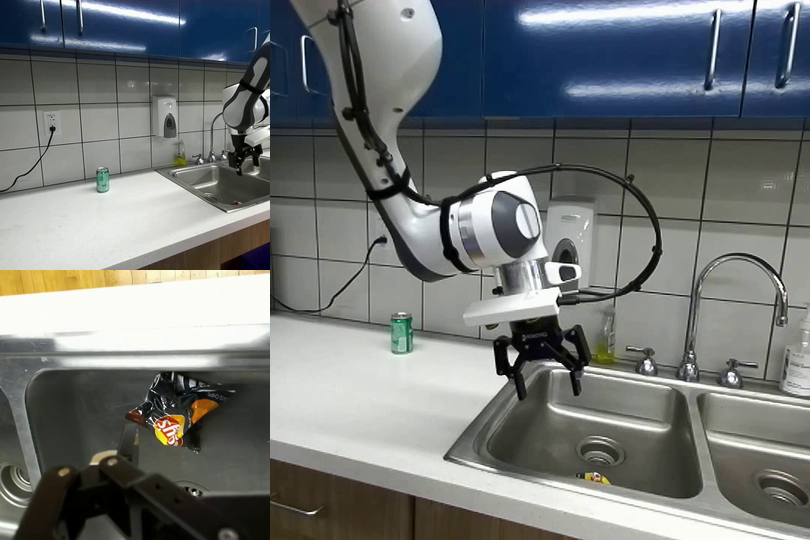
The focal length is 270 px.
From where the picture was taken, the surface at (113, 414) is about 46.9 centimeters away.
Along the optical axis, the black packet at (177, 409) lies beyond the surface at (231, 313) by 14.7 centimeters.
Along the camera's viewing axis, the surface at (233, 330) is 23.6 centimeters out.
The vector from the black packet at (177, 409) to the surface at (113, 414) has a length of 13.0 centimeters.
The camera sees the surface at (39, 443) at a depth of 38.5 centimeters.
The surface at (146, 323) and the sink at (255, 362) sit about 10.9 centimeters from each other.
